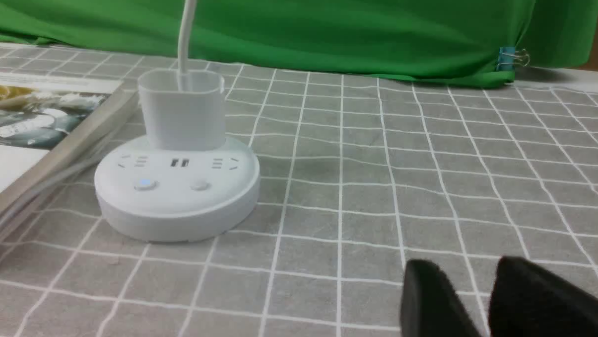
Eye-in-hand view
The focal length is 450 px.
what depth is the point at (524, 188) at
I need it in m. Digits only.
0.44
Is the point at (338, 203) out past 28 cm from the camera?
Yes.
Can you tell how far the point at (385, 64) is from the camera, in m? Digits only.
0.66
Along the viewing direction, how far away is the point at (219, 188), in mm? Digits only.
361
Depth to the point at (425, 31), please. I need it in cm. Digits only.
63
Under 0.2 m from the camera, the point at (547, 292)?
Yes.
